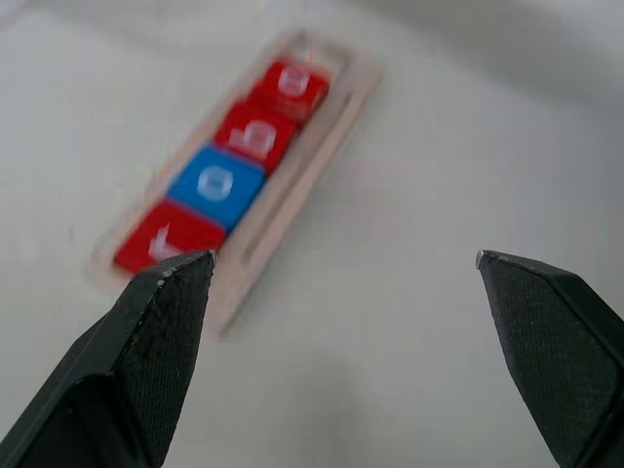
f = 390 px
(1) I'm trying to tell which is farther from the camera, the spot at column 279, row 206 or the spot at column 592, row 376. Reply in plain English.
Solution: Farther: the spot at column 279, row 206
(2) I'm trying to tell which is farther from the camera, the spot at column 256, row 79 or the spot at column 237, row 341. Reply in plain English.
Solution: Farther: the spot at column 256, row 79
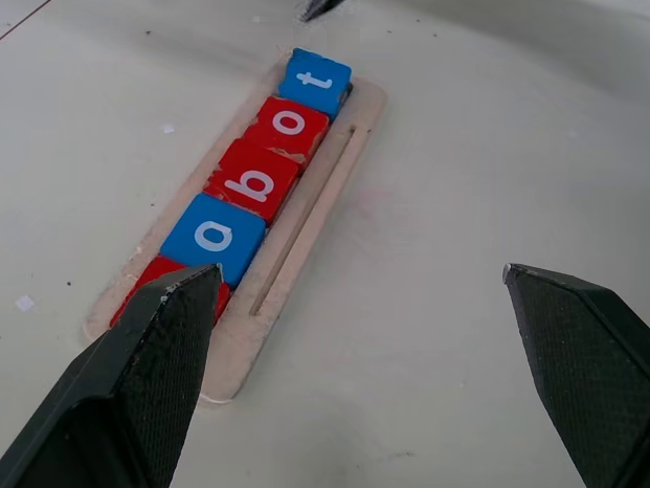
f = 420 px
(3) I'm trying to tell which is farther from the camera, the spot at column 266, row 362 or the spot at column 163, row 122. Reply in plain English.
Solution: Farther: the spot at column 163, row 122
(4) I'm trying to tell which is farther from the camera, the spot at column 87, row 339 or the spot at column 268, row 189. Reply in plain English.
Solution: Farther: the spot at column 268, row 189
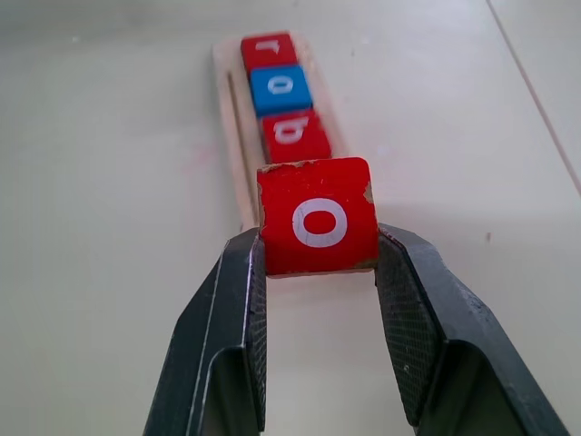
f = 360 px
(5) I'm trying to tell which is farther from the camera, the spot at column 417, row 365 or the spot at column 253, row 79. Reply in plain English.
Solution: Farther: the spot at column 253, row 79
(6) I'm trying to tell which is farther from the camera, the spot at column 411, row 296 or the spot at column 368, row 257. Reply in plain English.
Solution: Farther: the spot at column 368, row 257
